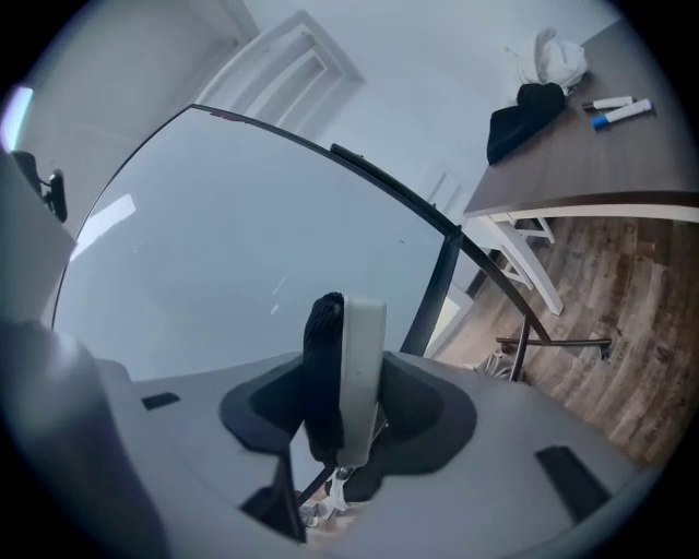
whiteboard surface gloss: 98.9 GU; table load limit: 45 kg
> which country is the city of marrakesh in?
morocco
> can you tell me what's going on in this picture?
a gripper is holding a black and white eraser in front of a whiteboard on a stand, with a dark-topped table and two markers off to the right.
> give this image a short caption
gripper holding an eraser by a whiteboard
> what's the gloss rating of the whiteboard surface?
the whiteboard's surface gloss is 98.9 GU.
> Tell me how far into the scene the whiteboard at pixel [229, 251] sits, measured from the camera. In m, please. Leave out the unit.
0.232
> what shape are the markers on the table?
long thin cylinders
